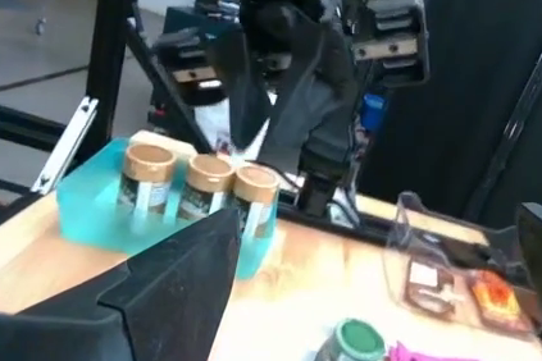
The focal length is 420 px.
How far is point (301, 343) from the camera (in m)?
0.454
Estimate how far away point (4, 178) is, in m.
1.818
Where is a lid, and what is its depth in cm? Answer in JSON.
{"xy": [361, 342], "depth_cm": 32.8}
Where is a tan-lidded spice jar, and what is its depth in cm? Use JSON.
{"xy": [210, 170], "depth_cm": 51.0}
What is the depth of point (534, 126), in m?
1.309
